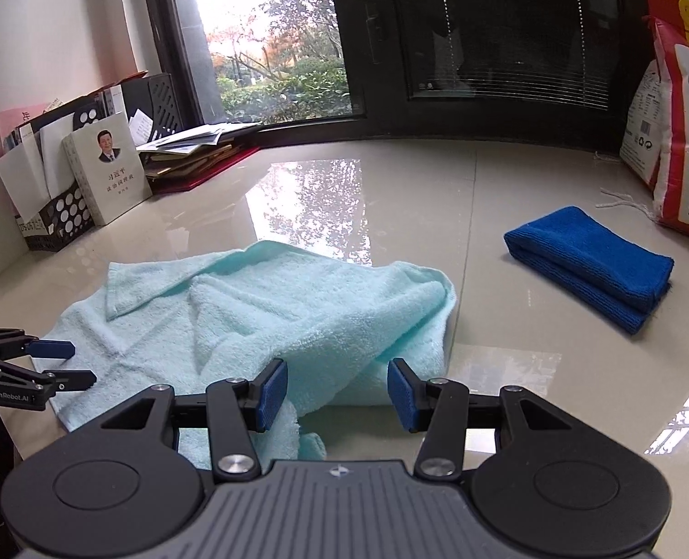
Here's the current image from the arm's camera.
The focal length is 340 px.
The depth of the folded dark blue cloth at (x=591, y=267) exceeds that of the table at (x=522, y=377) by 3.4 cm.
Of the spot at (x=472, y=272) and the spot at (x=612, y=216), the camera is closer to the spot at (x=472, y=272).
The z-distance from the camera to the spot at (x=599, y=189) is 42.3 cm.
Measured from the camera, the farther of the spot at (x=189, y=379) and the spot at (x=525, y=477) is the spot at (x=189, y=379).
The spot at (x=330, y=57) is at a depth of 74.8 cm.
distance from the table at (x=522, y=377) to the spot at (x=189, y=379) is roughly 23.9 cm
